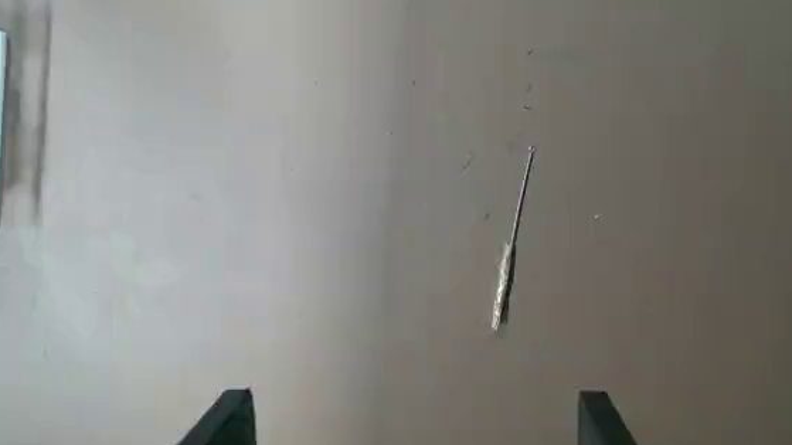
- How far does the hand have to reach forward to get level with the brush seen at (505, 277)?
- 42.2 cm
- You're trying to reach the brush seen at (505, 277). Move left or right?
- right
